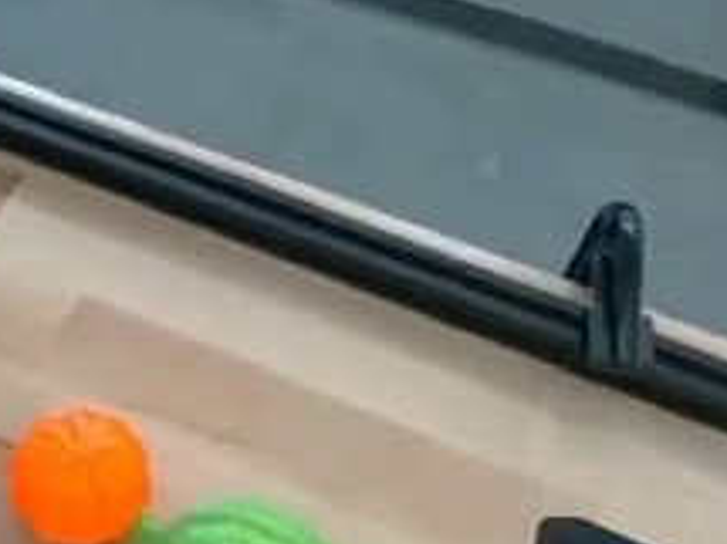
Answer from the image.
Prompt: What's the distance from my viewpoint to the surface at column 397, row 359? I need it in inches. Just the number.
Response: 18.1

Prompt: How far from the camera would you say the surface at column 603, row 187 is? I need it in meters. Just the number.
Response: 1.795

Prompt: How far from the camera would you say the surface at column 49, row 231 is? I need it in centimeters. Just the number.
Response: 47.4

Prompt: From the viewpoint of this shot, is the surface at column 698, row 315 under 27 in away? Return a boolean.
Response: False

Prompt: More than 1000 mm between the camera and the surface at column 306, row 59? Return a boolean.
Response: True

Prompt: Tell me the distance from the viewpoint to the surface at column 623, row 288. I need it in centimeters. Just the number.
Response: 45.8

